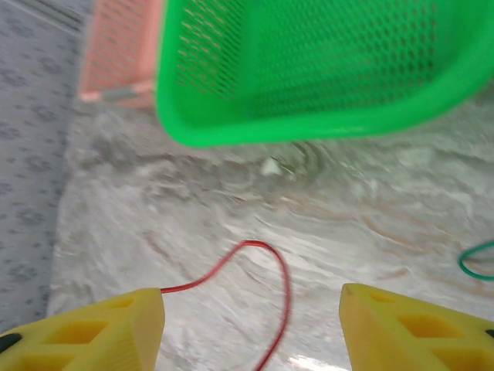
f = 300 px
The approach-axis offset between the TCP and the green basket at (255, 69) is 28.5 cm.
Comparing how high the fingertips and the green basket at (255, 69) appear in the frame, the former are lower.
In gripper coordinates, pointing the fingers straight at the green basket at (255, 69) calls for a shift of 0.8 cm right and 4.6 cm up.
